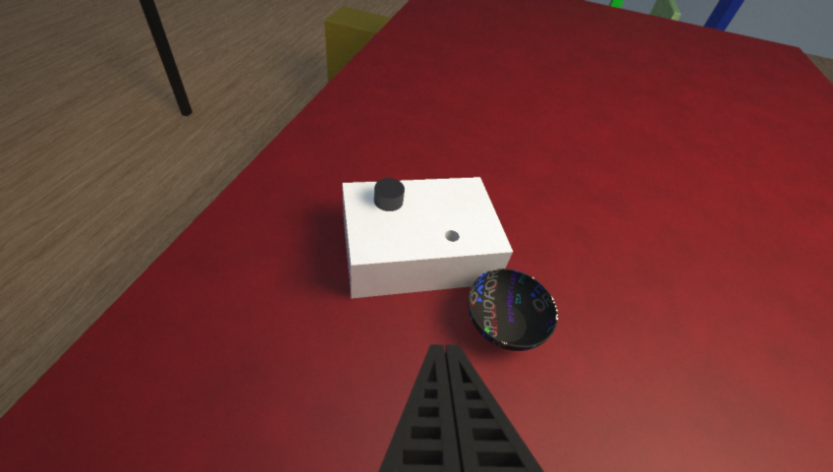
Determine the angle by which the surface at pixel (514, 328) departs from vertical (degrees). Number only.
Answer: 90
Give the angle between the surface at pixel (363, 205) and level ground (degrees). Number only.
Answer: 0
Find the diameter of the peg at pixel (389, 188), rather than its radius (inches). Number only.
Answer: 1.3
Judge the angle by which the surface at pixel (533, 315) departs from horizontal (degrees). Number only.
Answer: 43
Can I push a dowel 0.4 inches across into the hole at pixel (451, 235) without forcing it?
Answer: Yes.
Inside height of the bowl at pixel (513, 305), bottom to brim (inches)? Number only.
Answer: 1.3
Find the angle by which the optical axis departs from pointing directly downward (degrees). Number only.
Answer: 42
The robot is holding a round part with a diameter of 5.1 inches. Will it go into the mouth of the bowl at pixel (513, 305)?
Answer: No.
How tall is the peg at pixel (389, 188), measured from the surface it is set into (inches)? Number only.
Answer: 0.8
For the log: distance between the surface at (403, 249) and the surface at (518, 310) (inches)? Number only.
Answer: 5.8
